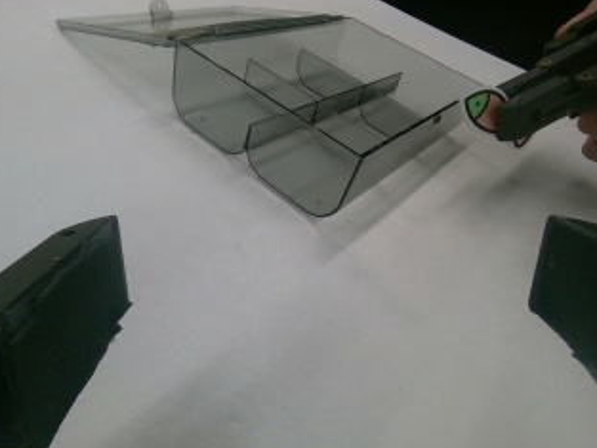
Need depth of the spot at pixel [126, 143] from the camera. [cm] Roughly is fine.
21 centimeters
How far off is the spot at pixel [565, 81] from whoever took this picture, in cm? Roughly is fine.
22 centimeters
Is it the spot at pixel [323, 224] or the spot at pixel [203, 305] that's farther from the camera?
The spot at pixel [323, 224]
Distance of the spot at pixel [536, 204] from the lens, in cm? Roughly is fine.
29 centimeters
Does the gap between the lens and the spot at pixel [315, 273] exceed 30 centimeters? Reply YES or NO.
NO
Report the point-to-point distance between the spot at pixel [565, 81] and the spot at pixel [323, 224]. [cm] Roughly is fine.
15 centimeters
